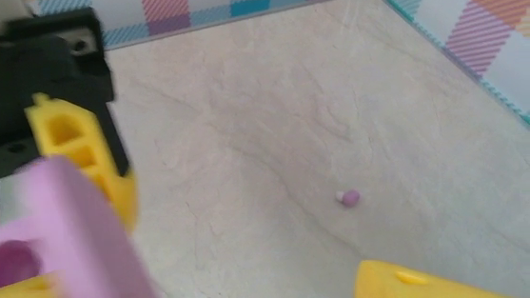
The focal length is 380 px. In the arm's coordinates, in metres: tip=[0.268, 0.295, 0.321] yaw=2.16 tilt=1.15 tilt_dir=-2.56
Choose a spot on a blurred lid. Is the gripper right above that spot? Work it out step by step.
Blurred lid: at (84, 254)
Where the gripper would land: below the image
Error right in the image ≈ -0.027 m
Error up in the image ≈ -0.003 m
Image right, in the arm's axes = (cos(yaw), sin(yaw)) = (cos(2.16), sin(2.16)) = (-0.556, 0.831)
Image up, in the arm's axes = (-sin(yaw), cos(yaw)) = (-0.831, -0.556)
Move = error right · image right + error up · image up = -0.027 · (-0.556, 0.831) + (-0.003) · (-0.831, -0.556) = (0.018, -0.021) m
Target = tip + move = (0.268, 0.295) + (0.018, -0.021) = (0.286, 0.274) m
Length of the move = √(0.018² + (-0.021)²) = 0.028 m
Lined up (within 0.02 m)? 0.028 ≥ 0.02, so no
